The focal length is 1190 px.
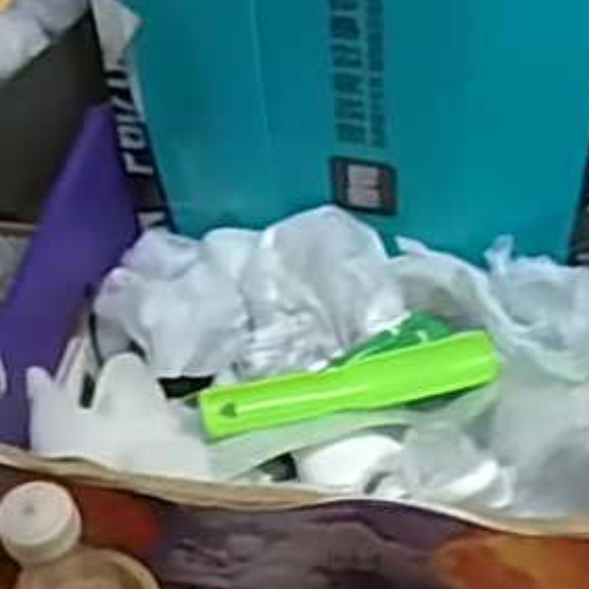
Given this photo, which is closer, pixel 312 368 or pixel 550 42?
pixel 550 42

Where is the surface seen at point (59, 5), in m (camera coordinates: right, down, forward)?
(-0.161, -0.196, 0.852)

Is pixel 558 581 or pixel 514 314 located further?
pixel 514 314

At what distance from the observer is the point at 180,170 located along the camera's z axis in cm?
87.7

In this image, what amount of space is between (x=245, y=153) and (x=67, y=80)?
0.426ft

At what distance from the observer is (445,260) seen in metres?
0.801

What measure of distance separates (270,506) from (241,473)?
0.090m

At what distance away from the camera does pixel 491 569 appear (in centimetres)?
67.9

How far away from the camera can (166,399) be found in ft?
2.550

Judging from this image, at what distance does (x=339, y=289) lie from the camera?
0.817m

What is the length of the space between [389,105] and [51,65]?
233 mm

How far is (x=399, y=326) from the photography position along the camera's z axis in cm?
81.4

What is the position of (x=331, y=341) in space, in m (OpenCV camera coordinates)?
(0.025, 0.033, 0.819)

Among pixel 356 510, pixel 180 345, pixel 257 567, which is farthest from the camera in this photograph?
pixel 180 345

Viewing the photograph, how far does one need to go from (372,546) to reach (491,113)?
0.286 metres

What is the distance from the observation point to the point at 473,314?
79.6cm

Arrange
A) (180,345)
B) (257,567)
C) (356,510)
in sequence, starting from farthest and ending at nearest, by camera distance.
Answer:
(180,345) > (257,567) > (356,510)

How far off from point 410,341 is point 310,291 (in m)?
0.077

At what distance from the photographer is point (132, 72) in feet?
2.718

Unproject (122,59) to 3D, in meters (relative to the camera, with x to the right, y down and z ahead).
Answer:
(-0.115, -0.155, 0.827)

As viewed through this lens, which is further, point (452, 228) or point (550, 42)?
point (452, 228)

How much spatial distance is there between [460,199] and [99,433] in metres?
0.290

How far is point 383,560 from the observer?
2.208 ft
